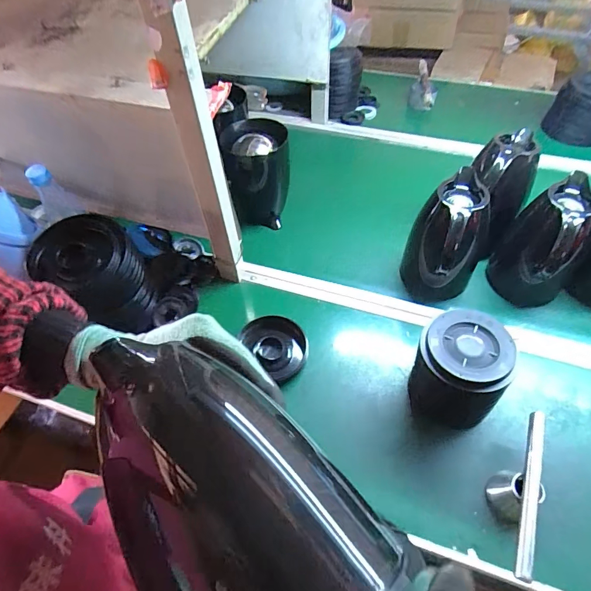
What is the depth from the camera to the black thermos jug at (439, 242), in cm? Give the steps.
Opposite edges: (474, 170), (417, 301)
Real size across the line of sight: about 24.4 cm
Size in pixels = sqrt((474 - 417)^2 + (301 - 170)^2) = 143 px
Focal length: about 400 px
Distance = focal length * real size / size in pixels = 400 * 24.4 / 143 = 68.3 cm
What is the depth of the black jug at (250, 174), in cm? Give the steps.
Opposite edges: (252, 118), (258, 226)
Real size across the line of sight: about 22.2 cm
Size in pixels = sqrt((258 - 252)^2 + (226 - 118)^2) = 108 px
Distance = focal length * real size / size in pixels = 400 * 22.2 / 108 = 82.2 cm
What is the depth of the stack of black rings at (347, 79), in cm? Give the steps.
Opposite edges: (341, 46), (340, 119)
Real size across the line of sight: about 18.2 cm
Size in pixels = sqrt((341 - 340)^2 + (119 - 46)^2) = 73 px
Distance = focal length * real size / size in pixels = 400 * 18.2 / 73 = 99.7 cm
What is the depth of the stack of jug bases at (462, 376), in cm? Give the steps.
Opposite edges: (462, 309), (462, 429)
Real size across the line of sight: about 17.3 cm
Size in pixels = 429 - 309 = 120 px
Distance = focal length * real size / size in pixels = 400 * 17.3 / 120 = 57.7 cm
